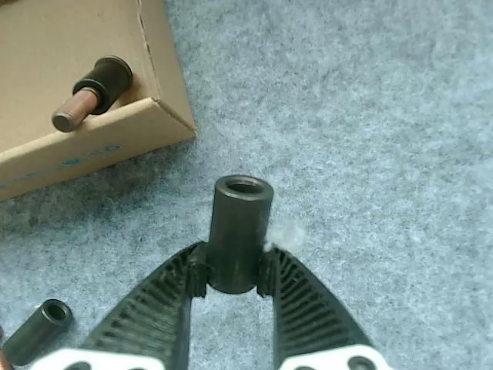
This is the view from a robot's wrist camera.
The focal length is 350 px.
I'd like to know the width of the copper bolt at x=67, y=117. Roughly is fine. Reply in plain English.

1 centimeter

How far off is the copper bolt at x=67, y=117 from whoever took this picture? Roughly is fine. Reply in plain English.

About 14 centimeters from the camera.

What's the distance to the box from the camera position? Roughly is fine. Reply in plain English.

Approximately 22 centimeters.

